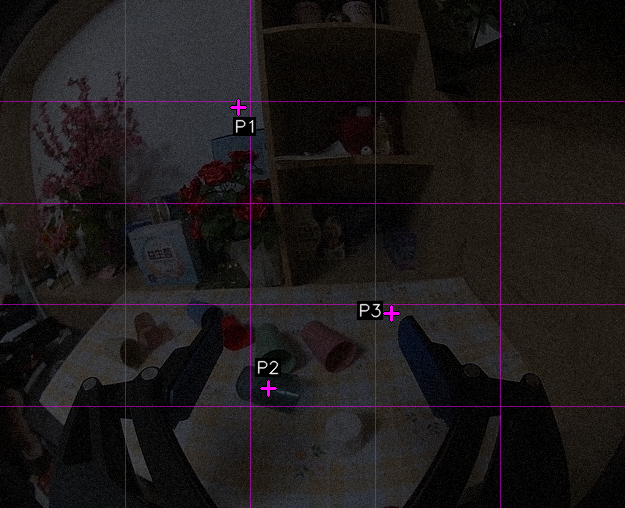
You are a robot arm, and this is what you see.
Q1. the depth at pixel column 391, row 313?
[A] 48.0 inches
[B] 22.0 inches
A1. [B]

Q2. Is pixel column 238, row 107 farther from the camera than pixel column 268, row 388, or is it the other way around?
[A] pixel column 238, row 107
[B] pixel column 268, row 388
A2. [A]

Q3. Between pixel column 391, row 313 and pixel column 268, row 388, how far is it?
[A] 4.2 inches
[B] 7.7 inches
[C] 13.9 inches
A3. [C]

